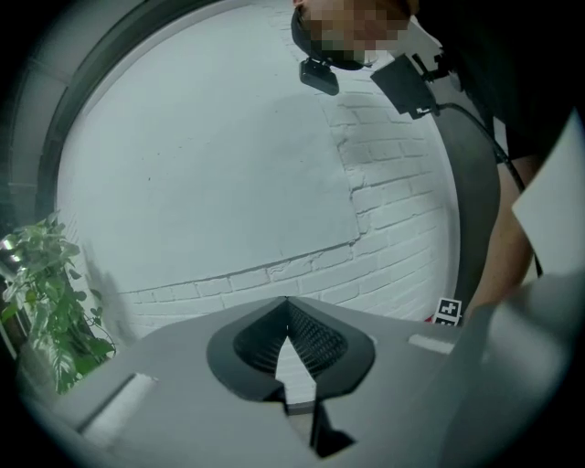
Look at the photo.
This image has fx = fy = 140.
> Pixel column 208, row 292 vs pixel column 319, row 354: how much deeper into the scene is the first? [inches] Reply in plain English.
Pixel column 208, row 292 is more remote from the camera than pixel column 319, row 354 by 12.4 inches.
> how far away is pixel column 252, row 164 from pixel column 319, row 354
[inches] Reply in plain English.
The Euclidean distance from pixel column 319, row 354 to pixel column 252, row 164 measures 15.0 inches.
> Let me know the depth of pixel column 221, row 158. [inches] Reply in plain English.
Looking through the camera, pixel column 221, row 158 is about 12.8 inches away.
